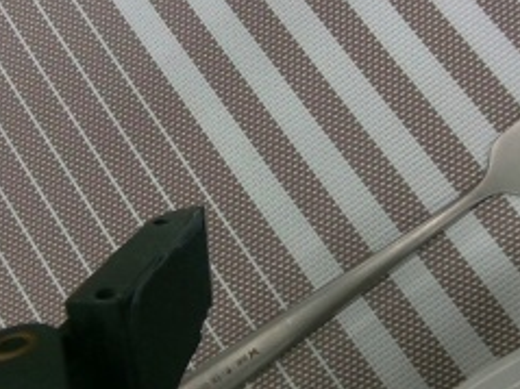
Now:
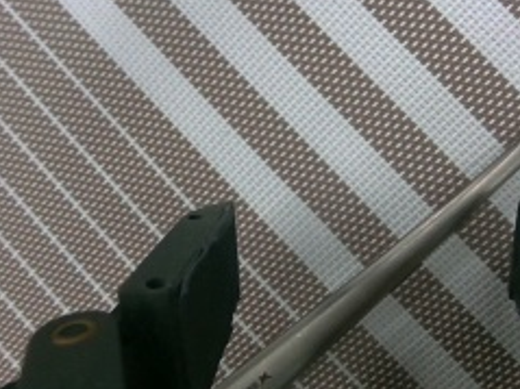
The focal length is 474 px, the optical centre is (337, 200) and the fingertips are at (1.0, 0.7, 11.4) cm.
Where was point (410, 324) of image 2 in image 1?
[374, 323]
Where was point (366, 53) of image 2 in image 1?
[367, 115]
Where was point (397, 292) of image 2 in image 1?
[367, 296]
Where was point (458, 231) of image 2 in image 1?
[419, 254]
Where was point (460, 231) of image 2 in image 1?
[421, 254]
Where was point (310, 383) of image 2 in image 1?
[288, 364]
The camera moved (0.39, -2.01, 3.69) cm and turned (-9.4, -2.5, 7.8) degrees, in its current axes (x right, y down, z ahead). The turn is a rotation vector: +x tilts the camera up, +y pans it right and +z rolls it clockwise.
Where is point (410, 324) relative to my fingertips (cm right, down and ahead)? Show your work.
Match in image 1: (374, 323)
Lens distortion: small
Without the rotation = (374, 323) rotated by (9.4, 2.5, -7.8) degrees = (404, 236)
Shift in y = 236 - 324 = -88 px
Pixels from centre = 236 - 200 = 36 px
Depth = (focal length * move down - pixels from centre * move ahead) / shift = (474 * (-2.01) - 36 * 3.69) / (-88) = (-952.74 - 132.84) / (-88) = -1085.58 / (-88) = 12.3 cm
Right of the camera = (x - centre x) * depth / focal length = (410 - 337) * 12.3 / 474 = 1.9 cm
Down from the camera = (y - centre y) * depth / focal length = (324 - 200) * 12.3 / 474 = 3.2 cm
Offset = (right, down, depth) - fingertips = (1.9, 3.2, 12.3) - (1.0, 0.7, 11.4) = (0.9, 2.5, 0.9) cm
Between the fingers? no
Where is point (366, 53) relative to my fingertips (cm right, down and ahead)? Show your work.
Match in image 1: (367, 115)
Lens distortion: small
Without the rotation = (367, 115) rotated by (9.4, 2.5, -7.8) degrees = (372, 26)
Shift in y = 26 - 53 = -27 px
Pixels from centre = 26 - 200 = -174 px
Depth = (focal length * move down - pixels from centre * move ahead) / shift = (474 * (-2.01) - (-174) * 3.69) / (-27) = (-952.74 - (-642.06)) / (-27) = -310.68 / (-27) = 11.5 cm
Right of the camera = (x - centre x) * depth / focal length = (366 - 337) * 11.5 / 474 = 0.7 cm
Down from the camera = (y - centre y) * depth / focal length = (53 - 200) * 11.5 / 474 = -3.6 cm
Offset = (right, down, depth) - fingertips = (0.7, -3.6, 11.5) - (1.0, 0.7, 11.4) = (-0.3, -4.3, 0.1) cm
Between the fingers? no
